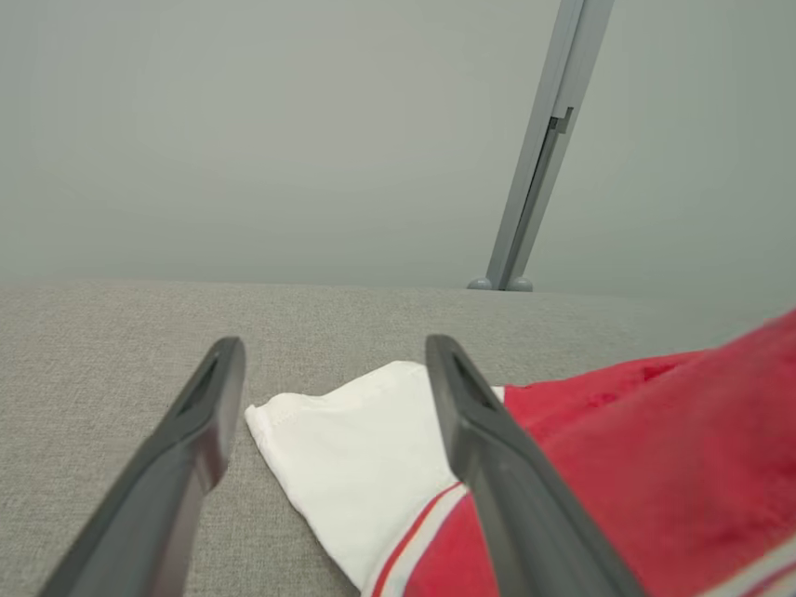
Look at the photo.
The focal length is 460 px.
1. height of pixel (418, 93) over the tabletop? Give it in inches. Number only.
5.6
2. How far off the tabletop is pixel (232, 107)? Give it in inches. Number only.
4.5
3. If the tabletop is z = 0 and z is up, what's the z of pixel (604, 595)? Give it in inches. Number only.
5.2
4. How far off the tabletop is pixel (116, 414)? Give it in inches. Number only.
0.0
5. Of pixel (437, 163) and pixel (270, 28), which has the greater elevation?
pixel (270, 28)
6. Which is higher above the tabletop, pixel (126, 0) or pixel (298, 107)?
pixel (126, 0)
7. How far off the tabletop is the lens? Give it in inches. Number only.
7.3
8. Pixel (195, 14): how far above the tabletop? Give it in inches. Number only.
8.5
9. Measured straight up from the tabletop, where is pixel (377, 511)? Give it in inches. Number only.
0.0
